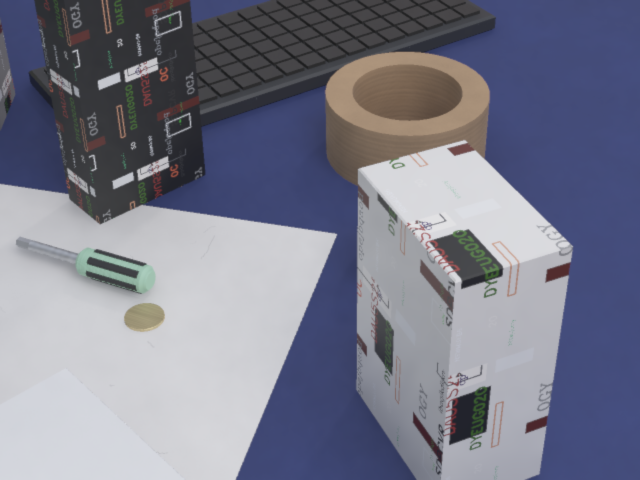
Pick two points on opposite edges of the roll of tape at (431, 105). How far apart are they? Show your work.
True size ~ 11.5 cm
Edges: (326, 129), (489, 93)
Size in the image = sqrt((489 - 326)**2 + (129 - 93)**2) = 167 px
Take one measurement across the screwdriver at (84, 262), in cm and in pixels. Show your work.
True size ~ 1.7 cm
Edges: (81, 274), (89, 248)
Size in the image = sqrt((89 - 81)**2 + (274 - 248)**2) = 27 px
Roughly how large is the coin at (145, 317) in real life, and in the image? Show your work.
True size ~ 2.4 cm
Edges: (124, 317), (164, 317)
Size in the image = 164 - 124 = 40 px
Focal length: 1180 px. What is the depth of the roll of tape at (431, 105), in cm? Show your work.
Distance = focal length * true size / size in the image = 1180 * 11.5 / 167 = 81.3 cm
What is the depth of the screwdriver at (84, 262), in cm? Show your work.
Distance = focal length * true size / size in the image = 1180 * 1.7 / 27 = 74.3 cm
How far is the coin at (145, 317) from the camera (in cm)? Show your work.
Distance = focal length * true size / size in the image = 1180 * 2.4 / 40 = 70.8 cm
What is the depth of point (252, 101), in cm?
88.3
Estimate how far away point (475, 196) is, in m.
0.542
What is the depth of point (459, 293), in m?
0.499
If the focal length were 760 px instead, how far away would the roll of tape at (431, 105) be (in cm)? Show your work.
Distance = focal length * true size / size in the image = 760 * 11.5 / 167 = 52.3 cm
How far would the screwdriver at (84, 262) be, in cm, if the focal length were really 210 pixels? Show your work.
Distance = focal length * true size / size in the image = 210 * 1.7 / 27 = 13.2 cm
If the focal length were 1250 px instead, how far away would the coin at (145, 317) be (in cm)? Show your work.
Distance = focal length * true size / size in the image = 1250 * 2.4 / 40 = 75.0 cm
